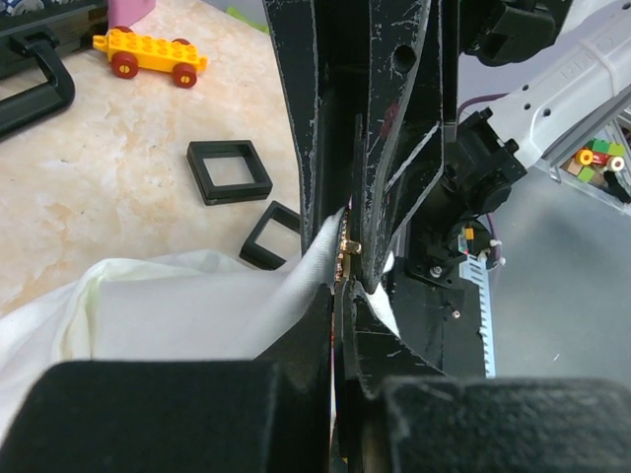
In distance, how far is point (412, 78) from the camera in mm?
143

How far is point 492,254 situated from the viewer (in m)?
0.55

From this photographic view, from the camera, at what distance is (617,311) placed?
0.59 meters

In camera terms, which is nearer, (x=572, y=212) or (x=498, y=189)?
(x=498, y=189)

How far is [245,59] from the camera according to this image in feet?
1.97

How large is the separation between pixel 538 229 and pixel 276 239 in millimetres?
429

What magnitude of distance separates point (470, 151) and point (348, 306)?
36.6 cm

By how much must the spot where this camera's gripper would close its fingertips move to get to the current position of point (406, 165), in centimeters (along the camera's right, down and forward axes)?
(2.9, -4.9, 2.5)

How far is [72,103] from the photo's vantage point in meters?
0.44

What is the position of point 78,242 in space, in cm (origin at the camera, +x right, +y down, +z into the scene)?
(-19.6, 0.5, 36.3)

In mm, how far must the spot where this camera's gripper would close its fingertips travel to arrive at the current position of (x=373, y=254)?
19

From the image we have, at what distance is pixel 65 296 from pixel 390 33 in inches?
11.95

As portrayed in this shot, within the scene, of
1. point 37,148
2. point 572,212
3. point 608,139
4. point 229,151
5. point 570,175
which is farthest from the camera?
point 608,139

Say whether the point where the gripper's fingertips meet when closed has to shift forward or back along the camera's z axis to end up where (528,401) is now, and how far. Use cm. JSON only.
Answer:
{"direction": "back", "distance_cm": 11.8}

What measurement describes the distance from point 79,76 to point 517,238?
1.922 ft

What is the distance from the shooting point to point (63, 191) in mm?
385

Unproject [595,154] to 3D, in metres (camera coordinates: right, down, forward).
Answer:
(0.528, -0.155, 0.764)

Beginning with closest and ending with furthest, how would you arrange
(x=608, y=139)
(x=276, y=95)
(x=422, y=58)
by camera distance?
(x=422, y=58)
(x=276, y=95)
(x=608, y=139)

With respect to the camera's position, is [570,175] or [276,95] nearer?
[276,95]

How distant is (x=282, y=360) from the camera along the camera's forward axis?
82 millimetres

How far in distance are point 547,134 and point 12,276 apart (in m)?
0.47

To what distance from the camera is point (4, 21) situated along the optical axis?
1.302ft

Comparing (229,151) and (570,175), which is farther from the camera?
(570,175)

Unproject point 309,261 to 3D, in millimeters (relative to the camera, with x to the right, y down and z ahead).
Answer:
(-2, 9, 150)

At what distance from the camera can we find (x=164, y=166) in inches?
17.42

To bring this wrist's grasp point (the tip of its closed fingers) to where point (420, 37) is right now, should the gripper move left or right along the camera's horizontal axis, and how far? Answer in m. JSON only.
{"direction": "right", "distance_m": 0.026}

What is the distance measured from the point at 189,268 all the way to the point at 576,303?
1.666 ft
